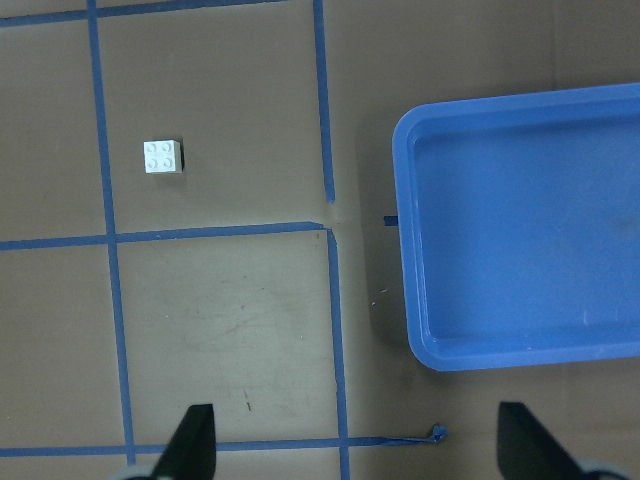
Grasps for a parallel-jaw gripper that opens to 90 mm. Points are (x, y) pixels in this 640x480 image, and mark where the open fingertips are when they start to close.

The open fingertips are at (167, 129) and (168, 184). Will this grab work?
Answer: Yes

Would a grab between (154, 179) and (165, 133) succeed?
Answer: Yes

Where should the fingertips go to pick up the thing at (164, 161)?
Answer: [[140, 160], [189, 155]]

